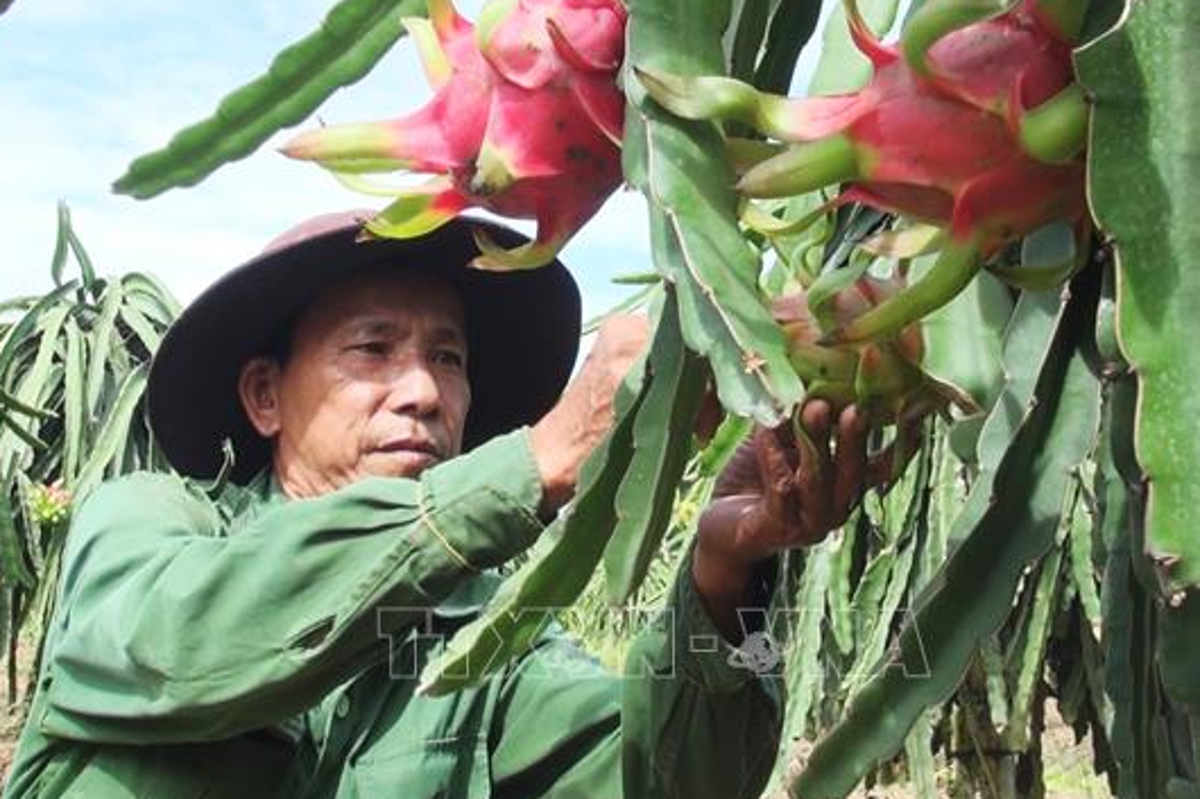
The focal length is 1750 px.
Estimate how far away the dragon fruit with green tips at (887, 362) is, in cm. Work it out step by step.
Edge pixels: (774, 299), (976, 407)
True span ≈ 10.8 cm
Span in pixels = √((976 - 774)² + (407 - 299)²) = 229 px
Distance from the camera = focal length × true span / span in pixels = 1750 × 10.8 / 229 = 82.5 cm
